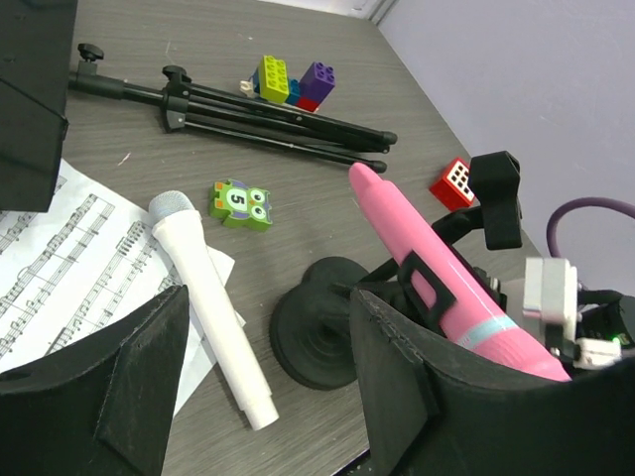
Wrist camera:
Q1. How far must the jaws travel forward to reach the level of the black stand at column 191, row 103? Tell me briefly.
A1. The black stand at column 191, row 103 is 14.2 in ahead.

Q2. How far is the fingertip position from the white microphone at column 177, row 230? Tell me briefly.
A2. Distance is 10.3 in.

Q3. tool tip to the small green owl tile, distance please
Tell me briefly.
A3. Close to 13.1 in.

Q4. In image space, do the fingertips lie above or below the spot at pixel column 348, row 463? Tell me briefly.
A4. In the photo, the fingertips are above the spot at pixel column 348, row 463.

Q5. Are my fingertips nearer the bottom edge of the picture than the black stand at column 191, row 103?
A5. Yes.

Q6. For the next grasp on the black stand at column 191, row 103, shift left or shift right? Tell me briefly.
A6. Looks like left.

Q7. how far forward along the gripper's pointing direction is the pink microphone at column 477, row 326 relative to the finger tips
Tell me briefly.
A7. Around 1.4 in forward.

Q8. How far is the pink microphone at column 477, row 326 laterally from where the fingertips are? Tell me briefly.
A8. From here, 4.7 in to the right.

